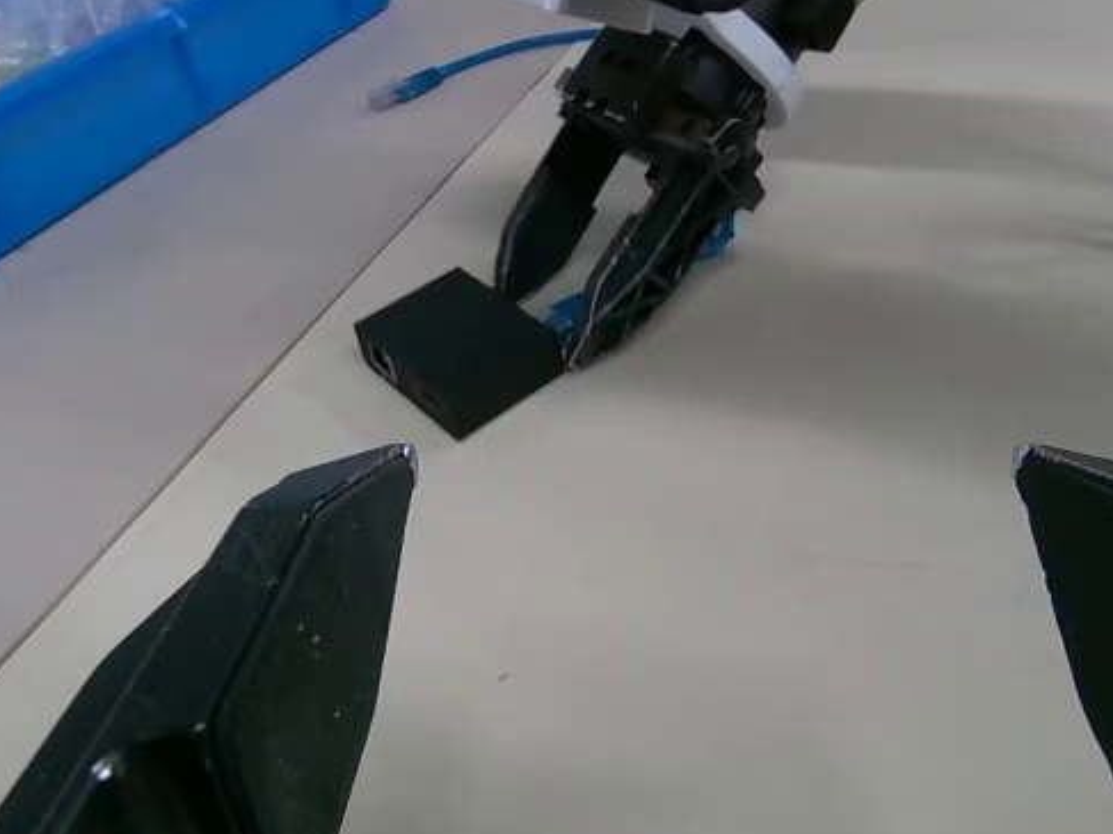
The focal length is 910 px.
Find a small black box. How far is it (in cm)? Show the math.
Location: (453, 343)
Edge pixels: (398, 388), (521, 309)
Size in pixels = √((521 - 398)² + (388 - 309)²) = 146 px
True size ≈ 4.6 cm
Distance = focal length × true size / size in pixels = 910 × 4.6 / 146 = 28.7 cm
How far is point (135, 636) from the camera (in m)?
0.065
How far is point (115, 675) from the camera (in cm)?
6.2
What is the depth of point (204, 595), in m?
0.067
